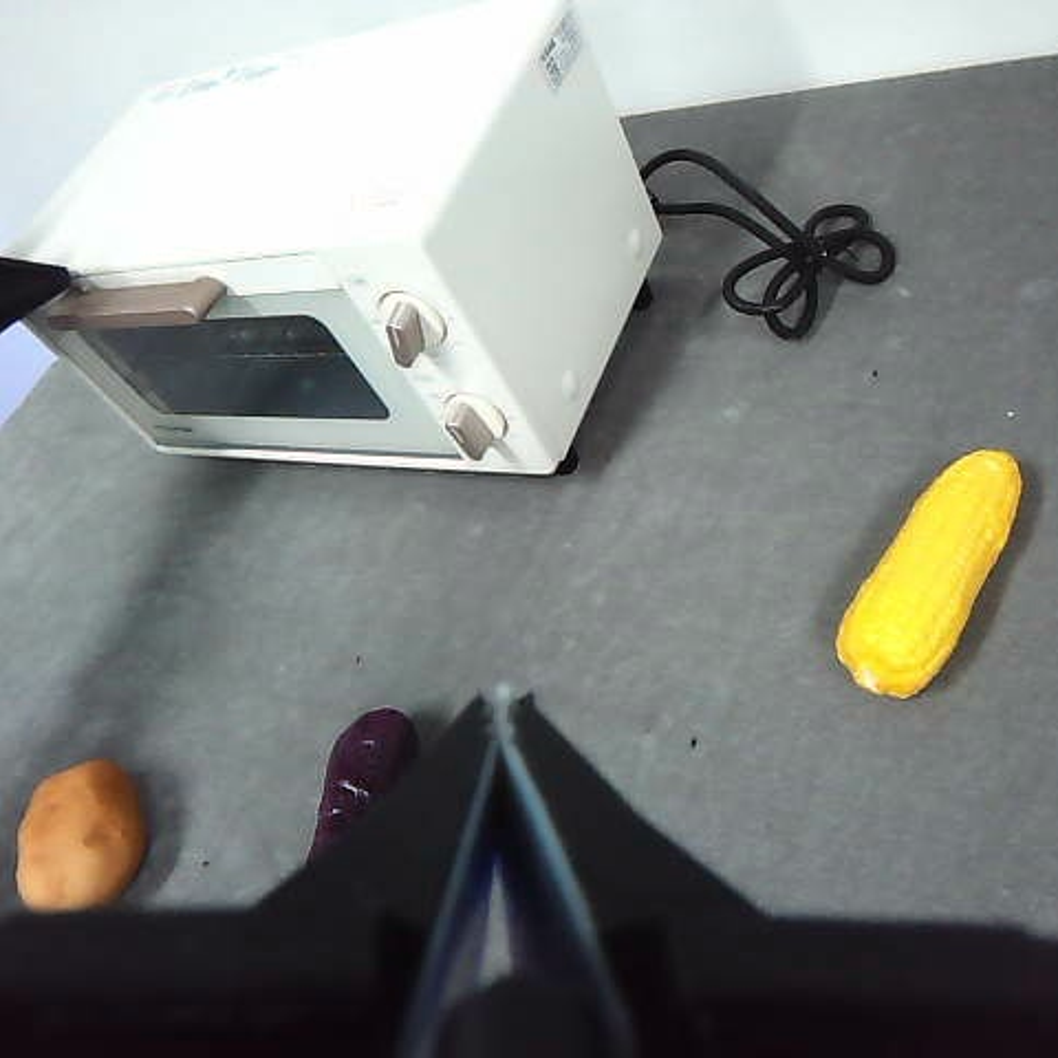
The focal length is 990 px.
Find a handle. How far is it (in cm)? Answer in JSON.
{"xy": [139, 303], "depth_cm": 55.4}
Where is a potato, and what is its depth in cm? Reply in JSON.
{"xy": [84, 838], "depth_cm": 52.5}
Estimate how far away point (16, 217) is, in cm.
123.7
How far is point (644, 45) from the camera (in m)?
0.76
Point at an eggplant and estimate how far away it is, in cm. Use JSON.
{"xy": [366, 774], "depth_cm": 48.7}
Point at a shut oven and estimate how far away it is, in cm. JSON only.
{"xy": [347, 243], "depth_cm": 46.4}
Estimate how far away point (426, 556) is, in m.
0.62
